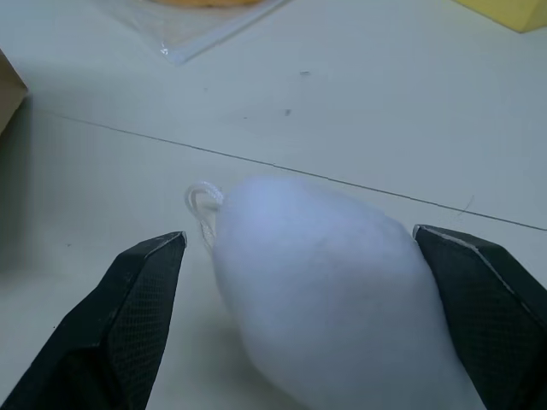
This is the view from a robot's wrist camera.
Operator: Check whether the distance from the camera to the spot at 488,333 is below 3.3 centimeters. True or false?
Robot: False
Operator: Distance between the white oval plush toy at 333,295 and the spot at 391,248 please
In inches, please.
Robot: Approximately 0.8 inches
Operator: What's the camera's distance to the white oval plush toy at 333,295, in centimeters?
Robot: Approximately 7.8 centimeters
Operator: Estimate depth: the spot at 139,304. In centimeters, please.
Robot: Approximately 6.8 centimeters
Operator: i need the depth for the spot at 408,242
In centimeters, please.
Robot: Approximately 8.9 centimeters
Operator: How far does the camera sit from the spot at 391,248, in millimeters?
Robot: Approximately 85 millimeters
